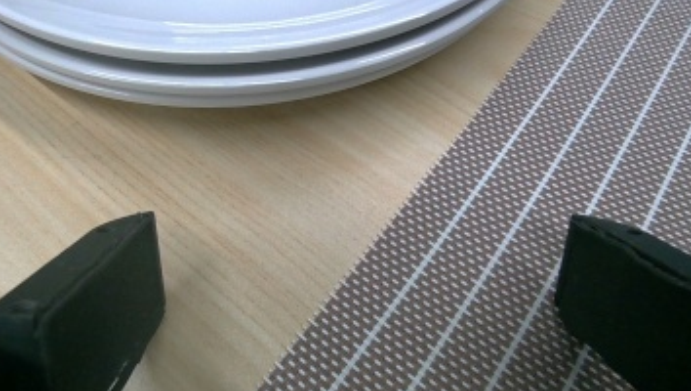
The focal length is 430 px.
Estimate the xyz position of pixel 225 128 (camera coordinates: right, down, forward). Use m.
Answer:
(-0.034, -0.019, 0.118)

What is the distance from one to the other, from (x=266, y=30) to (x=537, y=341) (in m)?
0.091

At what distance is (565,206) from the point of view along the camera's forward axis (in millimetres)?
111

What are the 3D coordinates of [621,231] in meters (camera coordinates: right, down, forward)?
(0.047, 0.006, 0.075)

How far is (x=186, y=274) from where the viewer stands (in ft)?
0.320

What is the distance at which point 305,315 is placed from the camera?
94mm

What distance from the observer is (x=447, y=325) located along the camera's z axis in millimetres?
95

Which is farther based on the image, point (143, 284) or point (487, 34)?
point (487, 34)

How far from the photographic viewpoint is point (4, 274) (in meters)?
0.095

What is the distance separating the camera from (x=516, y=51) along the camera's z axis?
13.8cm

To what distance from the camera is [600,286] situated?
7.5 centimetres

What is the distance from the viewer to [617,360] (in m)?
0.072

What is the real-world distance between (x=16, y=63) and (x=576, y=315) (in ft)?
0.465

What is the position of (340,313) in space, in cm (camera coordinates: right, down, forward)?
(-0.1, 2.6, 9.5)

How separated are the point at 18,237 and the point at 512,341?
120 mm

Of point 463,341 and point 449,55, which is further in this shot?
point 449,55

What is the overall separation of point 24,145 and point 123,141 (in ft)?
0.092

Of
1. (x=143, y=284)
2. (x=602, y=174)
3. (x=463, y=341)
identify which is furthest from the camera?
(x=602, y=174)

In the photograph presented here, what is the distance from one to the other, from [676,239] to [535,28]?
77mm

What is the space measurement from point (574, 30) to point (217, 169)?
123 mm

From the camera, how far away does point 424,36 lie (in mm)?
106

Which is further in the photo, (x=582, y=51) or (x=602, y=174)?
(x=582, y=51)

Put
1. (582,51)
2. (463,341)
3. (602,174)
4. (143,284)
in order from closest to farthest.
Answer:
(143,284) → (463,341) → (602,174) → (582,51)
